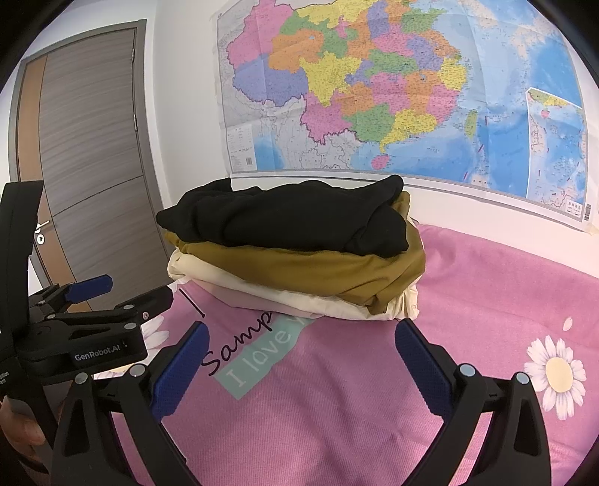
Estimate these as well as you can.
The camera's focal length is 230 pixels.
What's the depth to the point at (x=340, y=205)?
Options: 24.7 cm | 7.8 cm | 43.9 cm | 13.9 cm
24.7 cm
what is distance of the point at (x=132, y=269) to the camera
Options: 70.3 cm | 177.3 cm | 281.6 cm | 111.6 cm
111.6 cm
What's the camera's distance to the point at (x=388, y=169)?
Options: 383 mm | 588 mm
383 mm
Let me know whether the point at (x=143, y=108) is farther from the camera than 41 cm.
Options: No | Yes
Yes
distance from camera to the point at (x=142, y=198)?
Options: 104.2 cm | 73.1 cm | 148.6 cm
104.2 cm
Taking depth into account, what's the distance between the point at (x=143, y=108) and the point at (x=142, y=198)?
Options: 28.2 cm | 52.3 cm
52.3 cm
